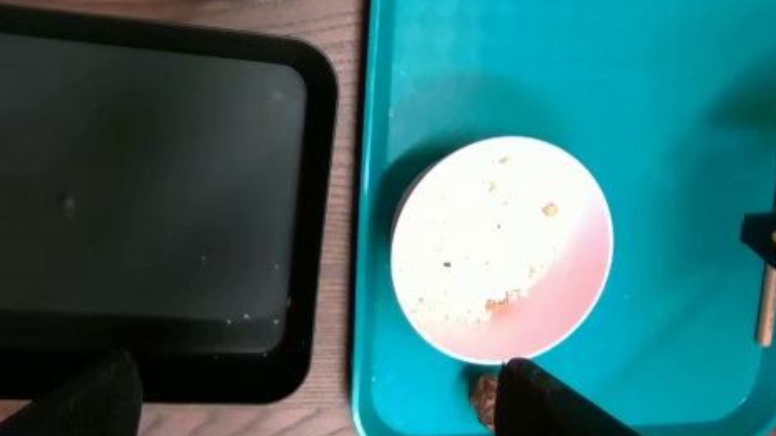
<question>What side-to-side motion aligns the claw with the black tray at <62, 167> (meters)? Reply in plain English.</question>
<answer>The sideways correction needed to align the end effector with the black tray at <62, 167> is 0.136m left.</answer>
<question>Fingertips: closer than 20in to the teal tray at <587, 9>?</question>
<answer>yes</answer>
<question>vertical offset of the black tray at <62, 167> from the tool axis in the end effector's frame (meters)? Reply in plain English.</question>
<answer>The gripper's vertical error to the black tray at <62, 167>, expressed in its own frame, is 0.042m down.</answer>
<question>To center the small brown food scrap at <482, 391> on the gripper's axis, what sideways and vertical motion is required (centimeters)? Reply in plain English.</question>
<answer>The alignment correction needed for the small brown food scrap at <482, 391> in the end effector's frame is 9.7cm right and 17.9cm down.</answer>
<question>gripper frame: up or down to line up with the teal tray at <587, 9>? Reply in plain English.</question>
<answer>In the gripper frame, pointing straight at the teal tray at <587, 9> requires the gripper to move up.</answer>
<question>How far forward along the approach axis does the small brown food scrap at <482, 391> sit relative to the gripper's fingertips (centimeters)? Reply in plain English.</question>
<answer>Measured along the approach axis, the fingertips are short of the small brown food scrap at <482, 391> by 16.5cm.</answer>
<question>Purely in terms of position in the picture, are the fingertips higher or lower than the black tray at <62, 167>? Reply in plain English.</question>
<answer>In the picture, the fingertips appear lower than the black tray at <62, 167>.</answer>
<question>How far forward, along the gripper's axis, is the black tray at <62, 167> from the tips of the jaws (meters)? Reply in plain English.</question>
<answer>Along where the gripper points, the separation between its tips and the black tray at <62, 167> is 0.187m.</answer>
